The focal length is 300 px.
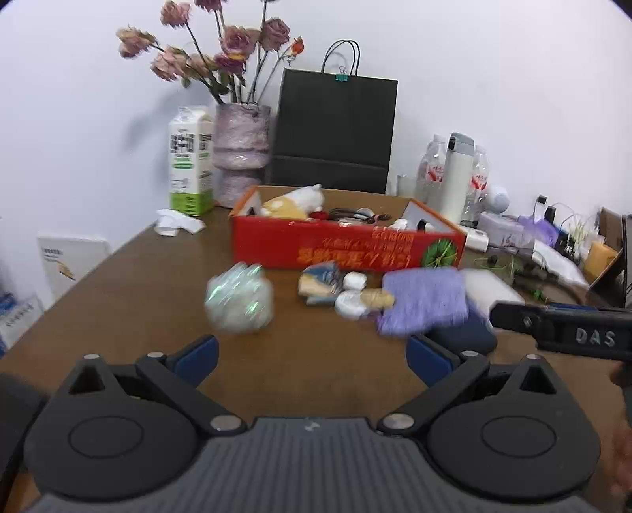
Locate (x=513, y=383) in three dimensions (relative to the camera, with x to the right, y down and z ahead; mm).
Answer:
(59, 35, 67)

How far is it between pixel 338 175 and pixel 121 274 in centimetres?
47.0

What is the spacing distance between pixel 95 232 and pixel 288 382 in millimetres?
941

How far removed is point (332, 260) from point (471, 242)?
341 mm

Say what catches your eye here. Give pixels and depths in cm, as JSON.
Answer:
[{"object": "brown table", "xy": [138, 283], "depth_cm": 32.6}, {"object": "white block", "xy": [489, 286], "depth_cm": 31.5}, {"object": "red box", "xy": [347, 248], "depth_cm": 38.4}, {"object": "shiny crumpled ball", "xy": [239, 297], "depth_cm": 24.9}, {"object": "white flask", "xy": [456, 177], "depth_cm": 58.1}, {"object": "dark blue pouch", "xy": [462, 335], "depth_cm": 24.6}]

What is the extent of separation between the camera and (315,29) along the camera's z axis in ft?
1.838

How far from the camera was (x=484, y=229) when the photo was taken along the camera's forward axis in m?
0.584

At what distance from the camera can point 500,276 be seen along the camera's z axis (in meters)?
0.445

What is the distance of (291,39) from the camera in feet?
1.878

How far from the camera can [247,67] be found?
0.503 meters

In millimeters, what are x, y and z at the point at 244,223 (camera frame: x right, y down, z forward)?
(-86, -51, 359)

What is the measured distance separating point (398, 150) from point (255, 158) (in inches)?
14.22

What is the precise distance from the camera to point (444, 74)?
0.598m

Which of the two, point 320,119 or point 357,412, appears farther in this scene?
point 320,119

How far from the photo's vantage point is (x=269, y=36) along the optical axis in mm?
432

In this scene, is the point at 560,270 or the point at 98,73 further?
the point at 98,73

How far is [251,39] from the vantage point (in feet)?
1.402
